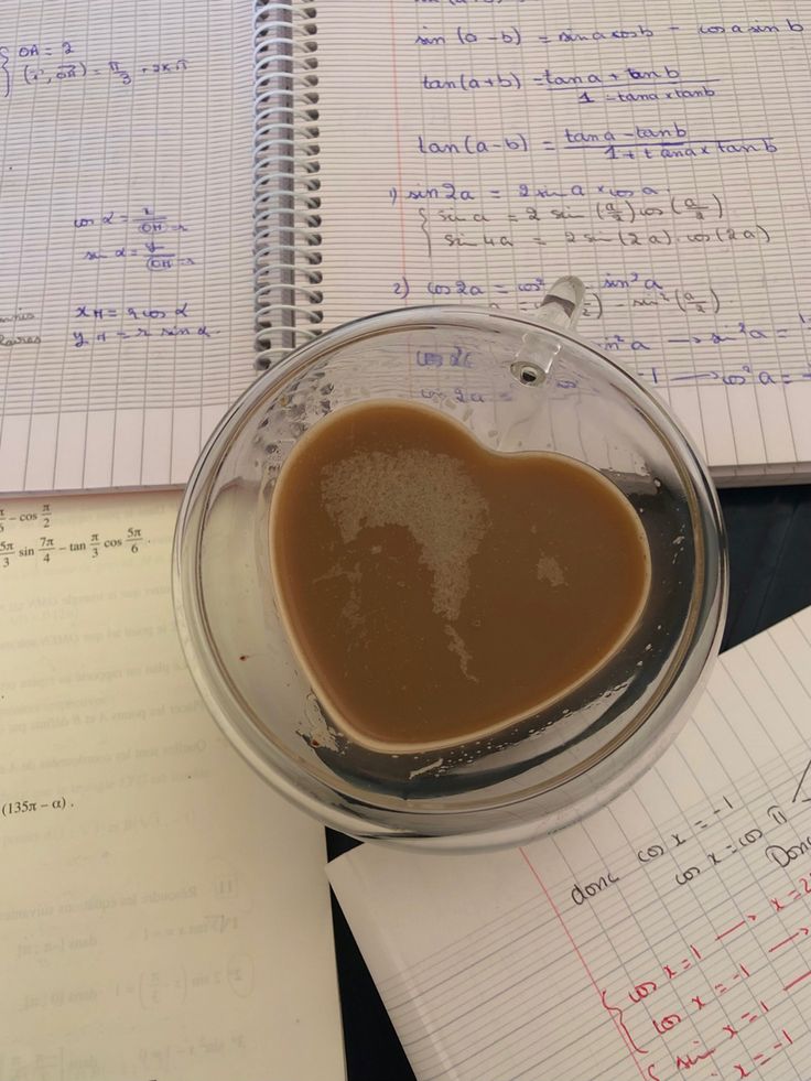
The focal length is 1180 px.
Query: What width must the gripper clear to close on the brown coffee liquid located at x=445, y=573, in inches? Roughly is fine. Digits only.
Result: 3
Query: Can you estimate how wide the glass mug located at x=504, y=419 actually is, in inches? Roughly is fine. Digits only.
Result: 4
Query: Kindly provide the distance between the brown coffee liquid located at x=445, y=573 and the glass mug handle located at x=551, y=320. Give it in inches. Roughly is fine. Digits only.
Result: 2
Query: From the camera, how far is the glass mug located at x=504, y=419, in inches? Roughly is fine. Digits only.
Result: 9
